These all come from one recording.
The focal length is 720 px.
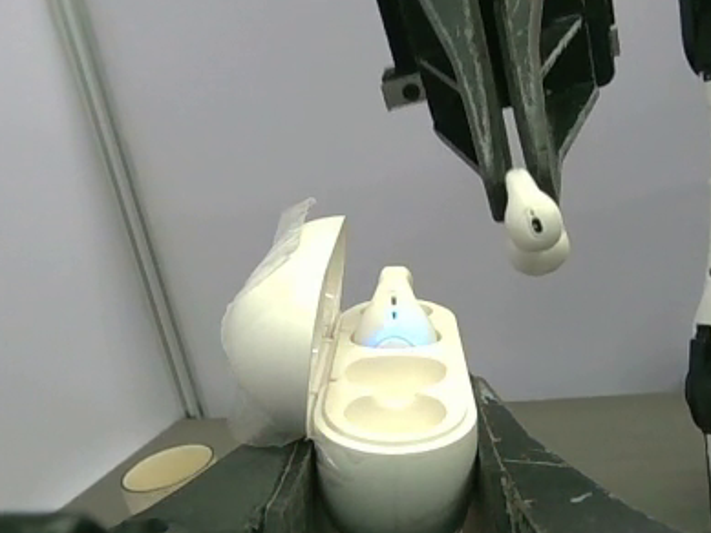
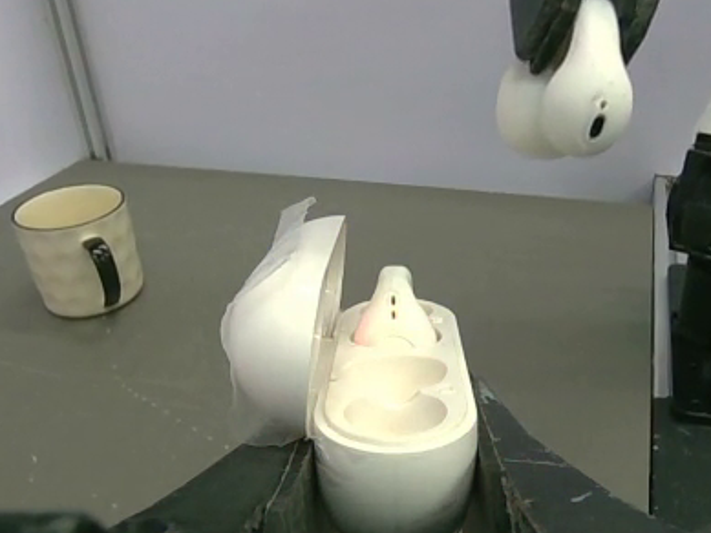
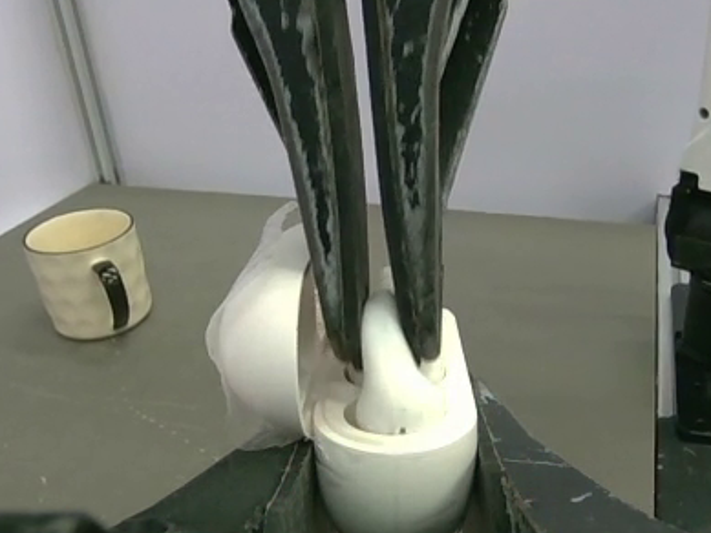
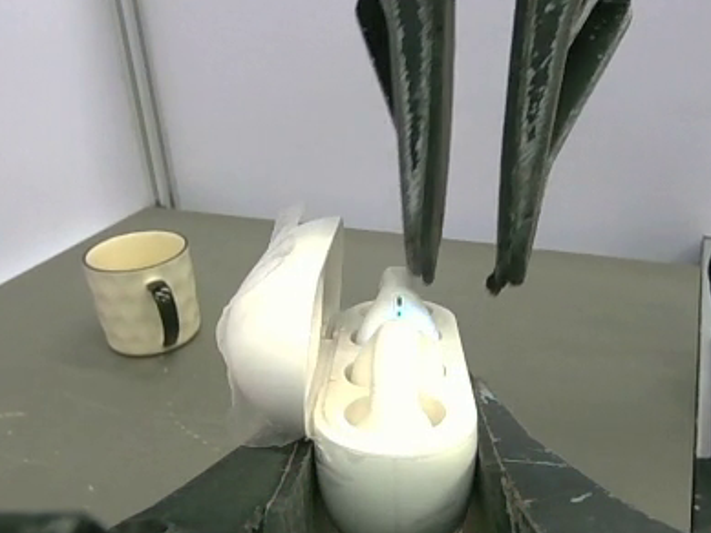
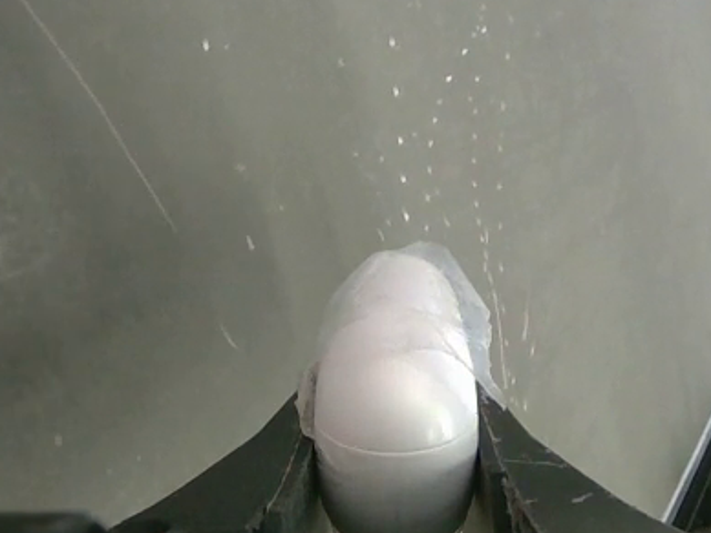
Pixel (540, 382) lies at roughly 29.0 centimeters from the camera.
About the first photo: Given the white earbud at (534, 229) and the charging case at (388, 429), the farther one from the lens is the white earbud.
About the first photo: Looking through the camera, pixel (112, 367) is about 99.0 centimeters away.
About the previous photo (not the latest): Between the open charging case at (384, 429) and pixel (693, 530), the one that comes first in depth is the open charging case at (384, 429).
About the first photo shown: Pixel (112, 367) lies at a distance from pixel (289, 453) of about 95.2 centimeters.
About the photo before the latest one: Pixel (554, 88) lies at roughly 11.5 centimeters from the camera.
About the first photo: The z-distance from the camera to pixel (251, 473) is 9.3 centimeters.
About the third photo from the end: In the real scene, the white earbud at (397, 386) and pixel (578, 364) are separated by 46.4 centimeters, point to point.
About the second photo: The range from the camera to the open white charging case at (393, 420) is 10.2 centimeters.
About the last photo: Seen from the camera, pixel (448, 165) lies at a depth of 24.7 centimeters.
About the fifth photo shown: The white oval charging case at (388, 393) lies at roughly 9.7 centimeters from the camera.
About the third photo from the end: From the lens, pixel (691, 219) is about 44.4 centimeters away.
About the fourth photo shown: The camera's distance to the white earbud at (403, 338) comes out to 11.6 centimeters.
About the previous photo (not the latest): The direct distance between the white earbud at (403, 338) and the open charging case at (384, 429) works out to 2.2 centimeters.
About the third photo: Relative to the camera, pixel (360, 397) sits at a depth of 10.1 centimeters.
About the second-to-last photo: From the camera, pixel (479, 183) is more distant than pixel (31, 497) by 37.4 centimeters.
